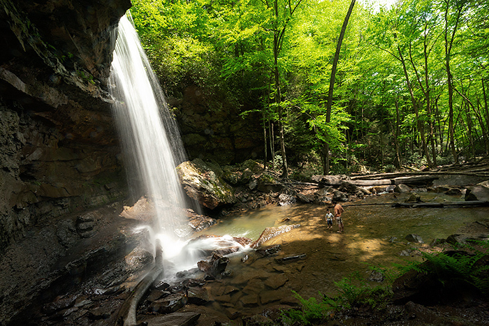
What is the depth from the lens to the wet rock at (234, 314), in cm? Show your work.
Edges: (225, 313), (242, 313)
Actual size across the view: about 33.8 cm
Size in pixels = 242 - 225 = 17 px
Focal length: about 190 px
Depth = focal length * actual size / size in pixels = 190 * 33.8 / 17 = 377.8 cm
